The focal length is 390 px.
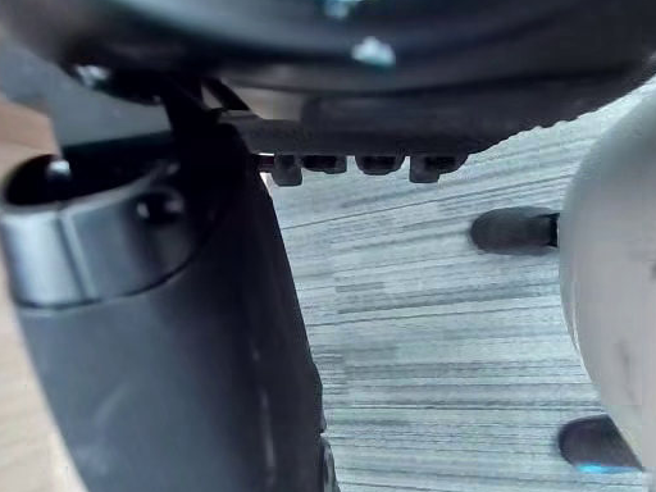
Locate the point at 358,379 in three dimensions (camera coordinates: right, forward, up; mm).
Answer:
(49, 620, -215)

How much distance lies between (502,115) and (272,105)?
0.129 ft

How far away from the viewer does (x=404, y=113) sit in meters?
0.07

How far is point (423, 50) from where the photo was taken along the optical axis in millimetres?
51

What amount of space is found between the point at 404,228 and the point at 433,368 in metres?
0.21

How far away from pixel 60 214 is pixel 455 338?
0.58 metres

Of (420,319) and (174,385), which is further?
(420,319)

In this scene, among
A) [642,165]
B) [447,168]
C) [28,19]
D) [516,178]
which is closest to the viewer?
[28,19]

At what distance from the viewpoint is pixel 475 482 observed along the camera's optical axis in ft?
1.81

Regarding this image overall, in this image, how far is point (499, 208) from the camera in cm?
53.8

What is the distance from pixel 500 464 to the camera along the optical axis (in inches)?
21.21

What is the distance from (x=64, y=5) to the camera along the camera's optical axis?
41 millimetres

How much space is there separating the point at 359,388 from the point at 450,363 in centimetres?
15.0

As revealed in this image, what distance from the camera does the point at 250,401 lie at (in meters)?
0.06

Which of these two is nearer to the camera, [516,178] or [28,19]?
[28,19]

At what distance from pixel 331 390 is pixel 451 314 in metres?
0.23

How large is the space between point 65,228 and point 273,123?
0.04 m

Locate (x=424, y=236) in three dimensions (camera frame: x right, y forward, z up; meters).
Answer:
(0.145, 0.578, 0.014)

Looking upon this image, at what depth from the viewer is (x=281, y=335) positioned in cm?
6.5

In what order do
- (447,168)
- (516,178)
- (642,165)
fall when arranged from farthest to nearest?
(516,178) → (642,165) → (447,168)

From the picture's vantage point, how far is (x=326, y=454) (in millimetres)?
92

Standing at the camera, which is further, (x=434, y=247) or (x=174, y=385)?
(x=434, y=247)

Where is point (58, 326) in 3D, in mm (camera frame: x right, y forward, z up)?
(-37, 52, -11)
